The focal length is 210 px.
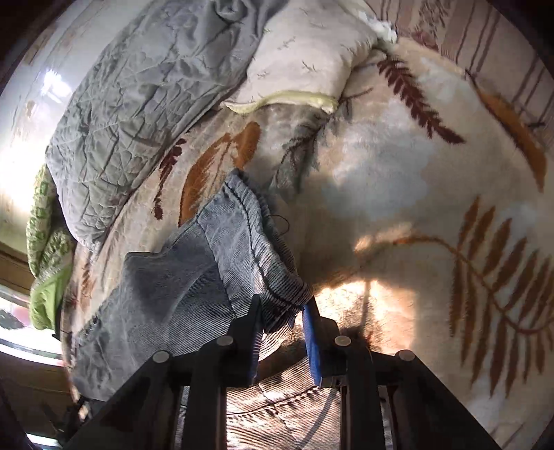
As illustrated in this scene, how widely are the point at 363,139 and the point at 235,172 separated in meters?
0.116

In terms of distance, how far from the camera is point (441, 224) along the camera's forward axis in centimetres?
10.4

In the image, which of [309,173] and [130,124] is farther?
[130,124]

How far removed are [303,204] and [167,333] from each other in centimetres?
14.8

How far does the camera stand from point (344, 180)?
14.9 centimetres

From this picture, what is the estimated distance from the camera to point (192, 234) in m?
0.188

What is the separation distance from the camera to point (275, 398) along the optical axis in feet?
0.353

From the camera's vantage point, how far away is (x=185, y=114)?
0.250m

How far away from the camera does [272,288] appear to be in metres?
0.111

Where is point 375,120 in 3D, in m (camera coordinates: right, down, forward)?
(0.085, -0.111, 0.154)

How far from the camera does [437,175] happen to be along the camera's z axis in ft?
0.381

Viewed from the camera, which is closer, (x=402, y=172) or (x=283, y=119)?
(x=402, y=172)

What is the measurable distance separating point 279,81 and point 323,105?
6.2 cm

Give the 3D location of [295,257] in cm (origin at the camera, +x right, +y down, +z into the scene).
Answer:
(1.0, 0.9, 15.0)

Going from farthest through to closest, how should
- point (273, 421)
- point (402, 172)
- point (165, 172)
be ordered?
point (165, 172), point (402, 172), point (273, 421)

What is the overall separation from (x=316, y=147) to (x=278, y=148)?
0.137 ft

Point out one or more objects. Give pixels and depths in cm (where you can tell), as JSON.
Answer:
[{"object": "pant leg", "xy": [249, 242], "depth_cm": 13.9}, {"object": "striped cushion", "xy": [485, 35]}, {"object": "cream pillow", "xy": [311, 55]}]

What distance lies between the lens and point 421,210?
0.364 ft
